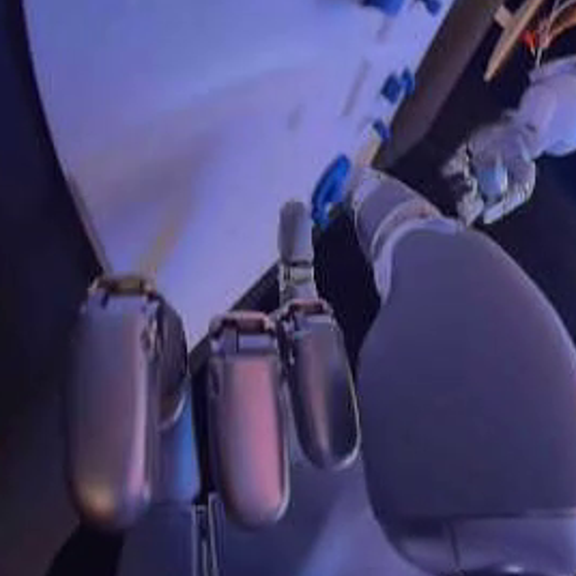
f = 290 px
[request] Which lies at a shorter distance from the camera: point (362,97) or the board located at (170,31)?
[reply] The board located at (170,31).
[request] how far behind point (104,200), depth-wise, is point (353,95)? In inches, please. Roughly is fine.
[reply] 5 in.
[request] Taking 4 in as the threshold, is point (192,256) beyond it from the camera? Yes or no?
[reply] Yes.
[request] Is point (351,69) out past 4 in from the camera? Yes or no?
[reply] Yes.
